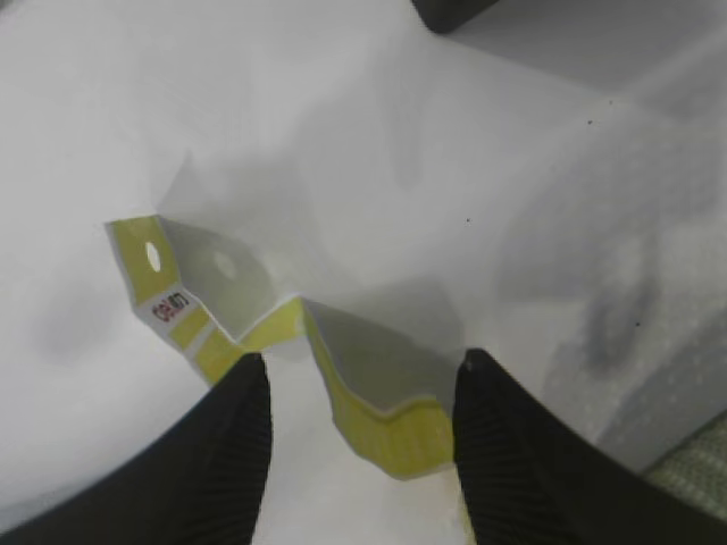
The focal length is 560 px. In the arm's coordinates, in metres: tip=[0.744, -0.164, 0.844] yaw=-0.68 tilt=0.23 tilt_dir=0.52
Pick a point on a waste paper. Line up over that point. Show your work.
Waste paper: at (284, 341)
Spot straight below the gripper: (343, 303)
Error right in the image ~ -0.018 m
Error up in the image ~ -0.011 m
Image right, in the arm's axes = (cos(yaw), sin(yaw)) = (cos(-0.68), sin(-0.68)) = (0.778, -0.629)
Image up, in the arm's axes = (-sin(yaw), cos(yaw)) = (0.629, 0.778)
Move = error right * image right + error up * image up = -0.018 * (0.778, -0.629) + (-0.011) * (0.629, 0.778) = (-0.021, 0.003) m
Target = tip + move = (0.744, -0.164) + (-0.021, 0.003) = (0.723, -0.161) m
Distance to move = sqrt((-0.021)**2 + 0.003**2) = 0.021 m
Lined up before the move (within 0.02 m)? 0.021 >= 0.02, so no
